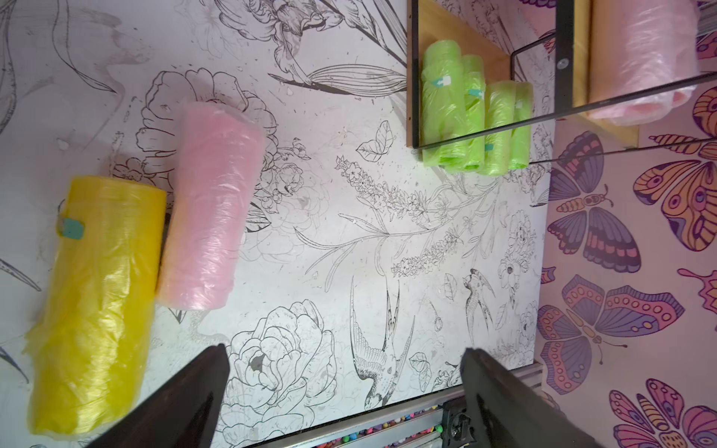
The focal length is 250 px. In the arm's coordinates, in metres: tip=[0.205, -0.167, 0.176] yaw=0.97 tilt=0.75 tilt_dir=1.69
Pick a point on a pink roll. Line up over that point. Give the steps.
Pink roll: pixel (220, 154)
Going straight down, the gripper lands at: (242, 278)
Error right in the image ≈ -0.025 m
Error up in the image ≈ 0.095 m
Image right, in the arm's axes = (cos(yaw), sin(yaw)) = (cos(0.97), sin(0.97)) = (0.565, 0.825)
Image up, in the arm's axes = (-sin(yaw), cos(yaw)) = (-0.825, 0.565)
Move = error right · image right + error up · image up = -0.025 · (0.565, 0.825) + 0.095 · (-0.825, 0.565) = (-0.092, 0.033) m
Goal = tip + move = (0.205, -0.167) + (-0.092, 0.033) = (0.113, -0.134) m
Length of the move = √((-0.092)² + 0.033²) = 0.098 m
Already lined up (within 0.02 m)? 0.098 ≥ 0.02, so no
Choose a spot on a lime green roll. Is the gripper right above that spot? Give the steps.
Lime green roll: pixel (501, 90)
Going straight down, the gripper lands at: (242, 278)
Error right in the image ≈ 0.367 m
Error up in the image ≈ 0.237 m
Image right, in the arm's axes = (cos(yaw), sin(yaw)) = (cos(0.97), sin(0.97)) = (0.565, 0.825)
Image up, in the arm's axes = (-sin(yaw), cos(yaw)) = (-0.825, 0.565)
Move = error right · image right + error up · image up = 0.367 · (0.565, 0.825) + 0.237 · (-0.825, 0.565) = (0.012, 0.437) m
Goal = tip + move = (0.205, -0.167) + (0.012, 0.437) = (0.217, 0.270) m
Length of the move = √(0.012² + 0.437²) = 0.437 m
Lined up (within 0.02 m)? 0.437 ≥ 0.02, so no
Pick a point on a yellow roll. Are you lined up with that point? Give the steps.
Yellow roll: pixel (88, 339)
Going straight down, the gripper lands at: (242, 278)
Error right in the image ≈ -0.093 m
Error up in the image ≈ -0.013 m
Image right, in the arm's axes = (cos(yaw), sin(yaw)) = (cos(0.97), sin(0.97)) = (0.565, 0.825)
Image up, in the arm's axes = (-sin(yaw), cos(yaw)) = (-0.825, 0.565)
Move = error right · image right + error up · image up = -0.093 · (0.565, 0.825) + (-0.013) · (-0.825, 0.565) = (-0.042, -0.084) m
Goal = tip + move = (0.205, -0.167) + (-0.042, -0.084) = (0.163, -0.251) m
Length of the move = √((-0.042)² + (-0.084)²) = 0.094 m
Lined up (within 0.02 m)? 0.094 ≥ 0.02, so no
